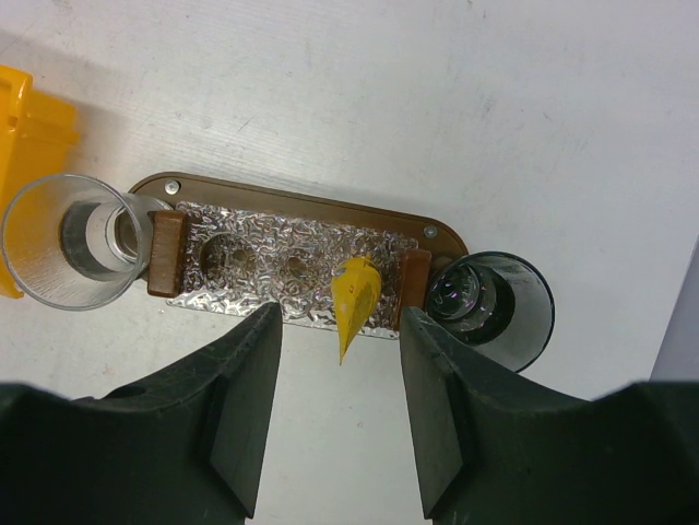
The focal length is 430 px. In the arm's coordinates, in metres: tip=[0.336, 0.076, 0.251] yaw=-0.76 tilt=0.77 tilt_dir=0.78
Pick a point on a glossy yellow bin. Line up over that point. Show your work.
Glossy yellow bin: at (37, 123)
Spot straight below the gripper: (333, 267)
Error right in the image ≈ -0.221 m
Error up in the image ≈ 0.102 m
Image right, in the arm's axes = (cos(yaw), sin(yaw)) = (cos(-0.76), sin(-0.76)) = (0.725, -0.689)
Image up, in the arm's axes = (-sin(yaw), cos(yaw)) = (0.689, 0.725)
Move = error right × image right + error up × image up = -0.221 × (0.725, -0.689) + 0.102 × (0.689, 0.725) = (-0.090, 0.226) m
New position = tip + move = (0.336, 0.076) + (-0.090, 0.226) = (0.246, 0.302) m
Distance to move = √((-0.090)² + 0.226²) = 0.243 m
Lined up already (within 0.02 m)? 0.243 ≥ 0.02, so no
